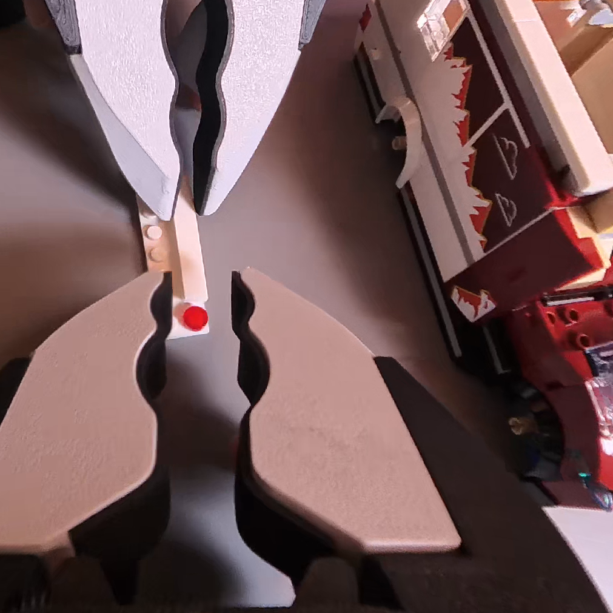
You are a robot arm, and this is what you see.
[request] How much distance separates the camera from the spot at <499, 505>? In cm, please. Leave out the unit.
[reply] 7.5
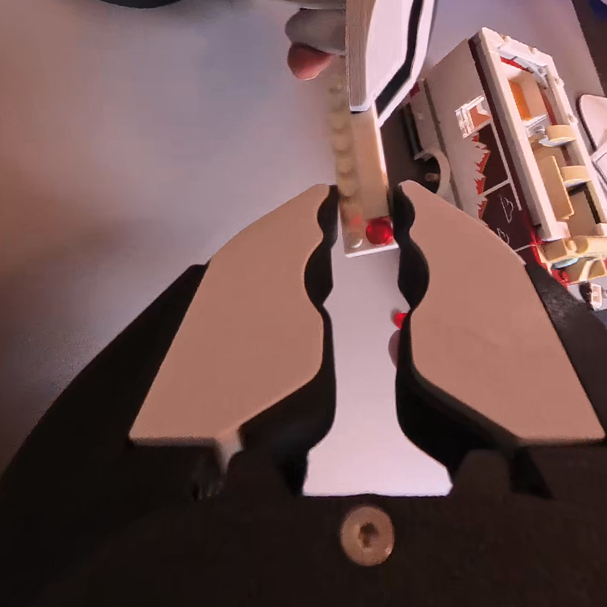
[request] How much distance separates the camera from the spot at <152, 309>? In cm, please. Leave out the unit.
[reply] 9.1
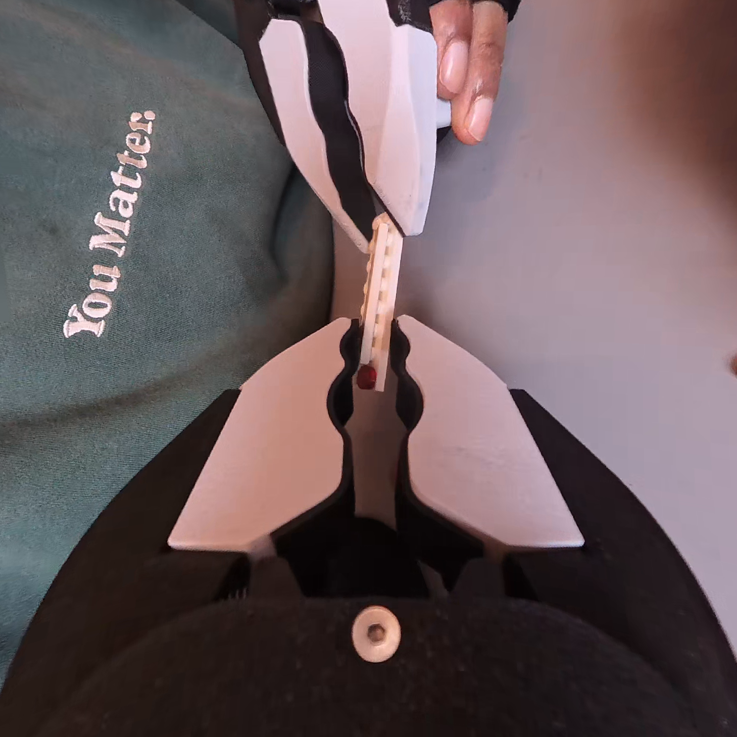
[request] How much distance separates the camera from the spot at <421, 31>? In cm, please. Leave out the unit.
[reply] 10.7
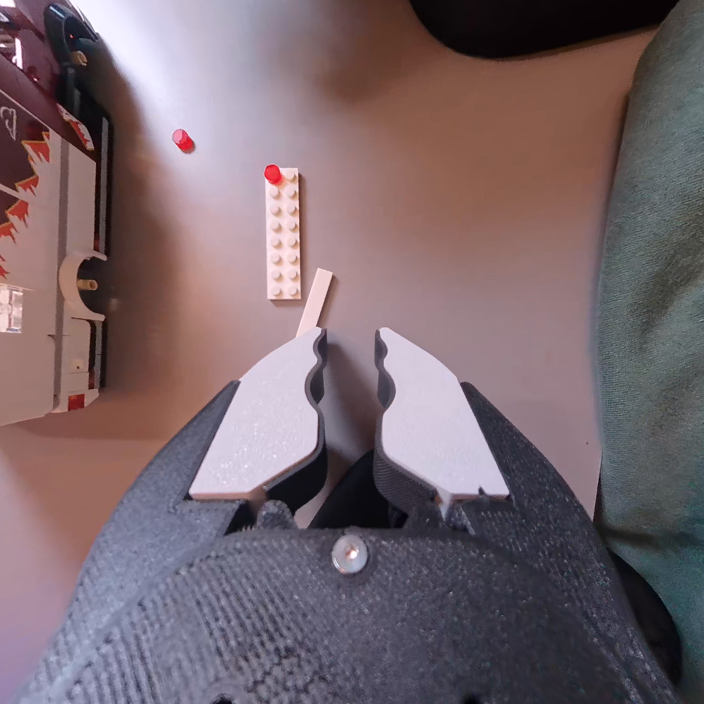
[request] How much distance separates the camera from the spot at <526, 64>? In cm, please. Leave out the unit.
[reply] 15.2
